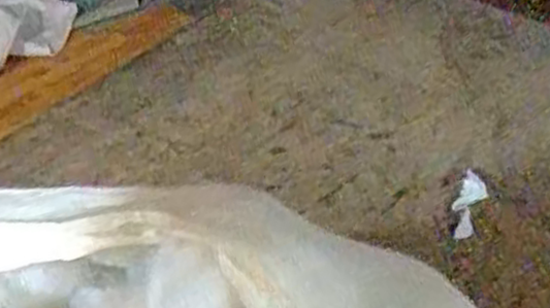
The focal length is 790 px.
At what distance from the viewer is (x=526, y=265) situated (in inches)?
36.52

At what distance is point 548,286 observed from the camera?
906 mm

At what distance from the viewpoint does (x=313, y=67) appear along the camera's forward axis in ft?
3.923

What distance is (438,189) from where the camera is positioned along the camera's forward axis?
40.92 inches

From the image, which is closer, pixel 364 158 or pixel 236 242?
pixel 236 242

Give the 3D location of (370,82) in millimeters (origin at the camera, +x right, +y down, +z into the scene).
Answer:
(143, -106, 1177)

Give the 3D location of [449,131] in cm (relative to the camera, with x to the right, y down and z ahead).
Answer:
(24.5, -3.2, 110.7)

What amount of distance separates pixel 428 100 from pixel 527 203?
22.9 centimetres

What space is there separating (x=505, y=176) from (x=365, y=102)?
233 millimetres

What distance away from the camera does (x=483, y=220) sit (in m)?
0.980

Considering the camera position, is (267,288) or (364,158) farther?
(364,158)

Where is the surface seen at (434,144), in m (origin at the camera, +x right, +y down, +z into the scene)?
(0.223, -0.013, 1.100)

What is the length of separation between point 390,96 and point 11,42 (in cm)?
57.3

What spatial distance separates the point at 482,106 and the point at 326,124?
0.732 ft

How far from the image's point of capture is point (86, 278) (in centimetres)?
26.6

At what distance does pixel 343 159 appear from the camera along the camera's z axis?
3.633 feet

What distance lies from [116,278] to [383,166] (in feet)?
2.815

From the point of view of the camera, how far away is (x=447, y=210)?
3.269ft

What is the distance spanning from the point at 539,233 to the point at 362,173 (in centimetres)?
25.0

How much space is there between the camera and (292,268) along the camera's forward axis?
0.250 metres

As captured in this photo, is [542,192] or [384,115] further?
[384,115]

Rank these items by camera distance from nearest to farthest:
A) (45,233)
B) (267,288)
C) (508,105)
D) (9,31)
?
(267,288) < (45,233) < (508,105) < (9,31)

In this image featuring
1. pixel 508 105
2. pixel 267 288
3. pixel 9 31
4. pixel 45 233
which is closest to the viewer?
pixel 267 288
